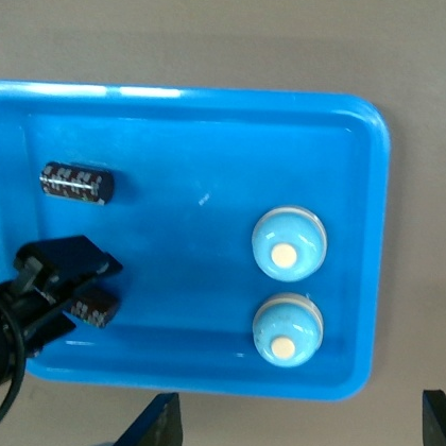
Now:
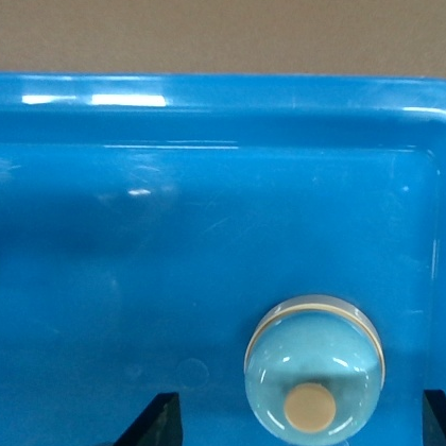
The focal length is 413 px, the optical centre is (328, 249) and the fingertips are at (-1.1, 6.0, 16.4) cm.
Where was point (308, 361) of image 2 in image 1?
[284, 235]
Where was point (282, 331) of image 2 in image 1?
[271, 221]
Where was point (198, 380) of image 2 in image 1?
[226, 250]
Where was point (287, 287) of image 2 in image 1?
[275, 200]
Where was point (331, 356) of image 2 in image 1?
[296, 233]
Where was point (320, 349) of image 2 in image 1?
[290, 229]
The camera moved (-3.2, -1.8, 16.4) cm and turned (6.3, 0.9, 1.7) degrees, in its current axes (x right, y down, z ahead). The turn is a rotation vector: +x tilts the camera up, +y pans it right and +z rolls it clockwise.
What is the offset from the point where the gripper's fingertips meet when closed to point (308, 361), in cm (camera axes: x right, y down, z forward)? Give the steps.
Same point in image 1: (284, 235)
Lens distortion: small
Corrected for the turn = (284, 235) rotated by (-6.3, -0.9, -1.7) degrees = (278, 282)
Parallax in y = 282 - 361 = -79 px
Pixels from centre = 282 - 249 = 33 px
Depth = (focal length * move down - pixels from centre * move ahead) / parallax = (413 * (-1.8) - 33 * 16.4) / (-79) = (-743.4 - 541.2) / (-79) = -1284.6 / (-79) = 16.3 cm
Right of the camera = (x - centre x) * depth / focal length = (308 - 328) * 16.3 / 413 = -0.8 cm
Down from the camera = (y - centre y) * depth / focal length = (361 - 249) * 16.3 / 413 = 4.4 cm
Offset = (right, down, depth) - fingertips = (-0.8, 4.4, 16.3) - (-1.1, 6.0, 16.4) = (0.3, -1.6, -0.1) cm
If I closed now, would that point be between the fingertips? maybe
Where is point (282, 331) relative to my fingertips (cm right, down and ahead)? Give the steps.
Same point in image 1: (271, 221)
Lens distortion: small
Corrected for the turn = (271, 221) rotated by (-6.3, -0.9, -1.7) degrees = (264, 268)
Parallax in y = 268 - 331 = -63 px
Pixels from centre = 268 - 249 = 19 px
Depth = (focal length * move down - pixels from centre * move ahead) / parallax = (413 * (-1.8) - 19 * 16.4) / (-63) = (-743.4 - 311.6) / (-63) = -1055 / (-63) = 16.7 cm
Right of the camera = (x - centre x) * depth / focal length = (282 - 328) * 16.7 / 413 = -1.9 cm
Down from the camera = (y - centre y) * depth / focal length = (331 - 249) * 16.7 / 413 = 3.3 cm
Offset = (right, down, depth) - fingertips = (-1.9, 3.3, 16.7) - (-1.1, 6.0, 16.4) = (-0.8, -2.7, 0.3) cm
If I closed now, would that point be between the fingertips? no
